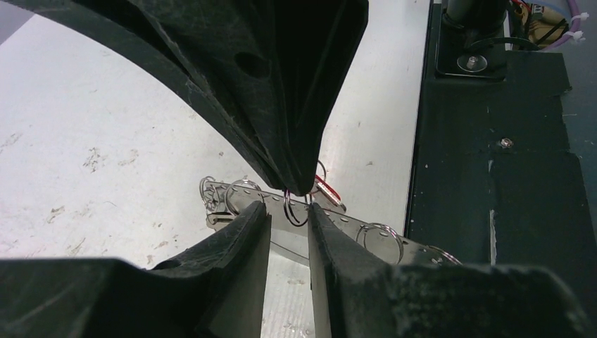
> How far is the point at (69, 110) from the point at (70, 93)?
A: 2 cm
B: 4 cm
B
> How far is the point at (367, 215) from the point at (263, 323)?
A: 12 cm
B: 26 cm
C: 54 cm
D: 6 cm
A
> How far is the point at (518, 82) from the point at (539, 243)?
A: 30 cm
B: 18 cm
B
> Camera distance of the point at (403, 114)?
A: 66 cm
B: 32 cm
B
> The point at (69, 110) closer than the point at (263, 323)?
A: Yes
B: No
B
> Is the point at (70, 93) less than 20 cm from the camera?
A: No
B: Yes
A
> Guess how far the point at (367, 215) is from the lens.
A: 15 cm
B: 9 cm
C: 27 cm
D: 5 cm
C
